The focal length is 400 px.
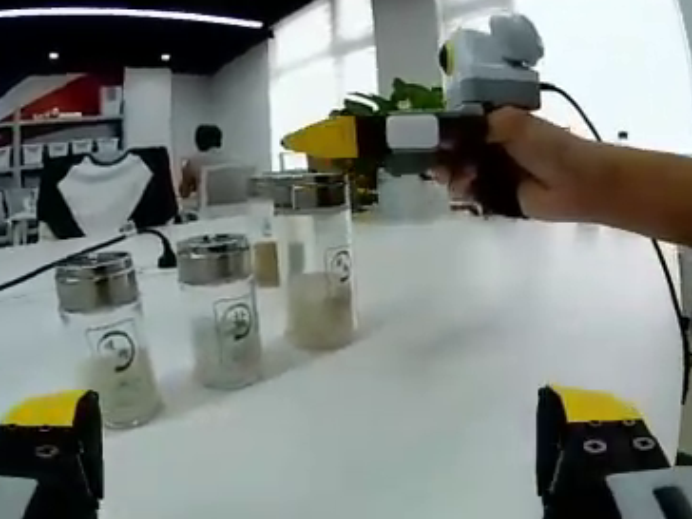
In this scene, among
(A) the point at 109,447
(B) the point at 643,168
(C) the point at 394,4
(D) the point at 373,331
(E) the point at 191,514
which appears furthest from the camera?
(C) the point at 394,4

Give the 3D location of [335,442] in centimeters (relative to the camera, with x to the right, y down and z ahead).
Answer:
(-0.4, 8.6, 17.5)

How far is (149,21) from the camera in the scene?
12.250 feet

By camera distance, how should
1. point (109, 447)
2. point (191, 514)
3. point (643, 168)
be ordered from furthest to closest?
1. point (643, 168)
2. point (109, 447)
3. point (191, 514)

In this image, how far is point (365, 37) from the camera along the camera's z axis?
301.0 centimetres

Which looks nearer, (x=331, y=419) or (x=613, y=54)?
(x=331, y=419)

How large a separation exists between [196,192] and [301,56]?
194.8 centimetres

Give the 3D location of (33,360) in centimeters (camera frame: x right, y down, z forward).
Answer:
(-23.4, 8.4, 22.8)

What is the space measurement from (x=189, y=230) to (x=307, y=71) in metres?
3.261

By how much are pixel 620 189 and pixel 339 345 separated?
0.223m

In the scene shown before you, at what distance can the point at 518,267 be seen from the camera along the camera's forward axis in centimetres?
46.7

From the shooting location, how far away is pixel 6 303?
0.351 metres

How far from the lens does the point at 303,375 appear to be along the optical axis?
0.793 feet

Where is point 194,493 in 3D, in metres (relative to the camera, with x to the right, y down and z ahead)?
(-0.059, 0.097, 0.135)

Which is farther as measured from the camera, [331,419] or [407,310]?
[407,310]

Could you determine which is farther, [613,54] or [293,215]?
[613,54]

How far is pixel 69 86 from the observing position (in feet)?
12.451

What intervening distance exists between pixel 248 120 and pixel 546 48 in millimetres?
3592

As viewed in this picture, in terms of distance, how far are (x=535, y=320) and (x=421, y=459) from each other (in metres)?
0.188

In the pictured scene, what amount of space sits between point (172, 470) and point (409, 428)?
0.368ft

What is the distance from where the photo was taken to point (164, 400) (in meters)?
0.205

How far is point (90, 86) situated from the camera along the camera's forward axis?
3.964 meters

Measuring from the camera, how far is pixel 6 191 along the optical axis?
3212mm
